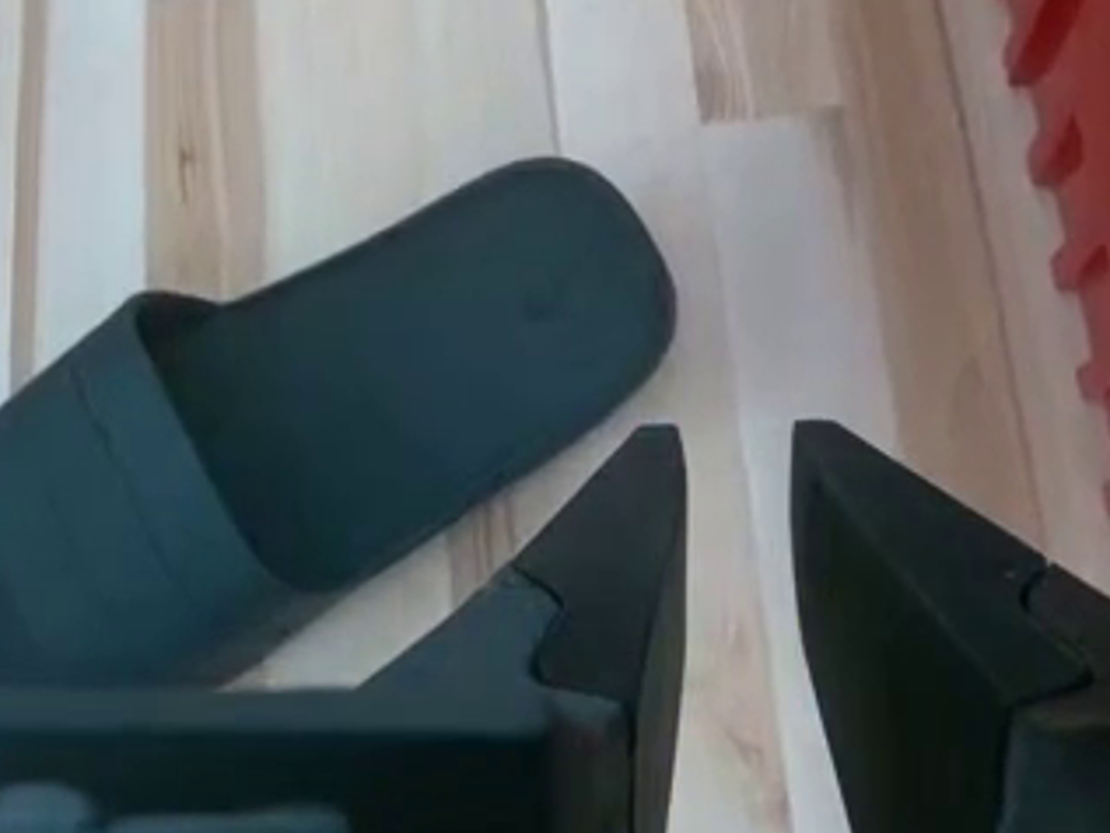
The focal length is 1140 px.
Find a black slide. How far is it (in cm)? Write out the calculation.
Pixel: (264, 435)
Edge pixels: (159, 295), (358, 583)
Span in pixels = sqrt((358 - 159)^2 + (583 - 295)^2) = 350 px
Real span: about 9.3 cm
Distance = focal length * real span / span in pixels = 1140 * 9.3 / 350 = 30.3 cm
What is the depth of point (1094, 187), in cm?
28.3
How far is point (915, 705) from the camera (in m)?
0.07
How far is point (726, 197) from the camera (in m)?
0.34
